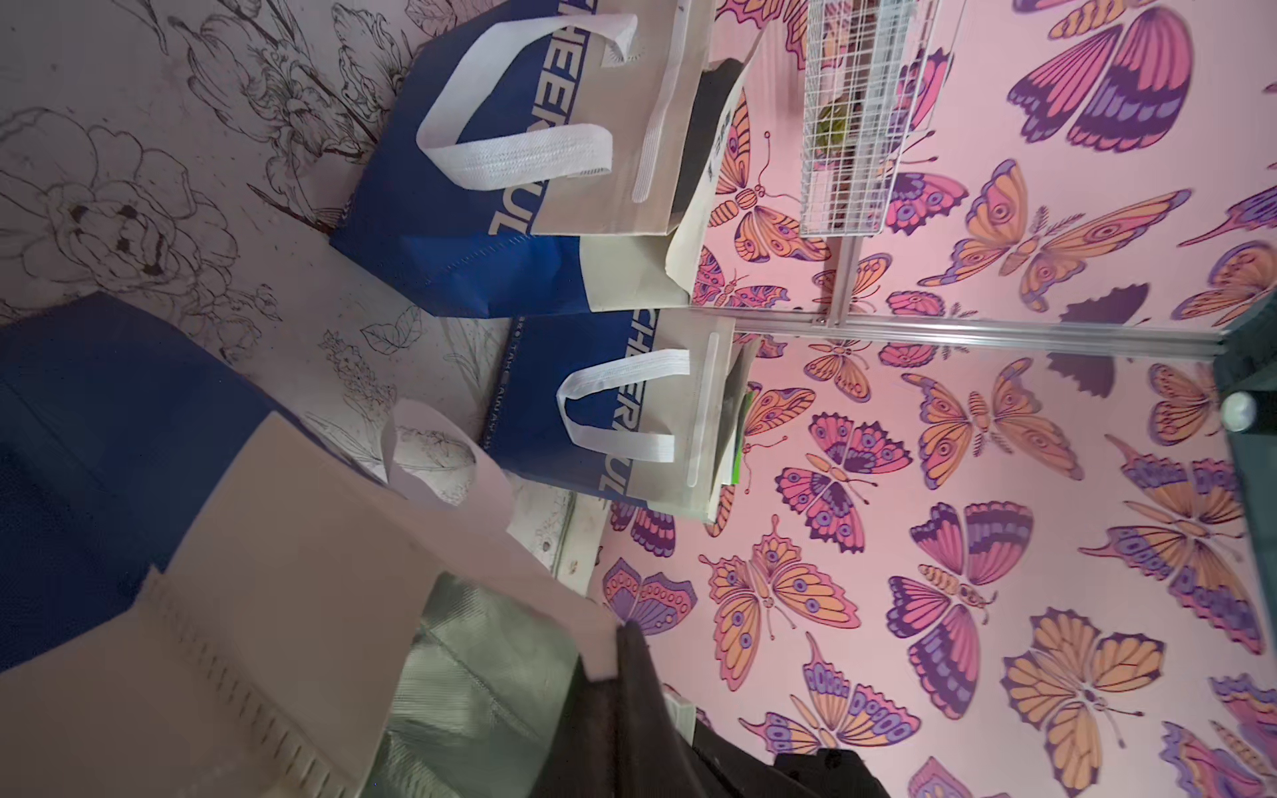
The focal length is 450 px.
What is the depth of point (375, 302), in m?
0.385
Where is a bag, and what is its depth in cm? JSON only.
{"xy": [640, 444], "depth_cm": 44.8}
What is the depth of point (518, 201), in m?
0.278
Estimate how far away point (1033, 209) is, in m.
0.607
